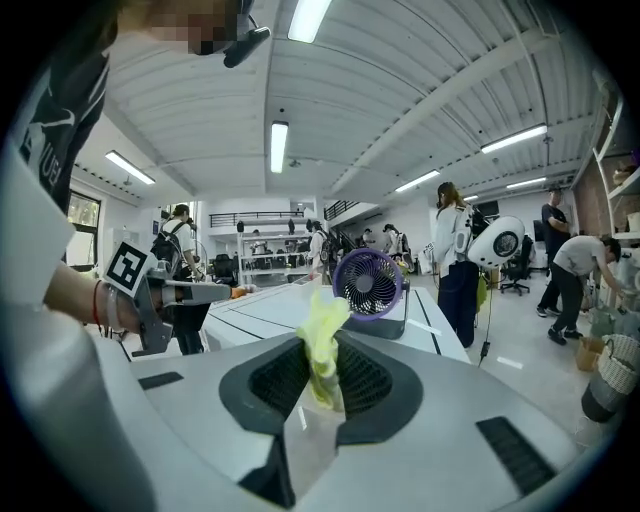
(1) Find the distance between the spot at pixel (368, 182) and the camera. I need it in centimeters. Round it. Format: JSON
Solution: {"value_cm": 388}
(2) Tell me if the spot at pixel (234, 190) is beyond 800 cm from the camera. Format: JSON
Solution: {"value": false}
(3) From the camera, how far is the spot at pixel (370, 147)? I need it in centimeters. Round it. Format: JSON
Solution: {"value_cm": 239}
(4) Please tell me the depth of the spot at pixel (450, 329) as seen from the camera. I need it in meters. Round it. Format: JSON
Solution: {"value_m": 0.26}
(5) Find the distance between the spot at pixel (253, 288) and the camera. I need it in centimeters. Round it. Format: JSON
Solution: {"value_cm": 288}
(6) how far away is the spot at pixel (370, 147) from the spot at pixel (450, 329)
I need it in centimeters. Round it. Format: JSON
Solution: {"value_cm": 312}
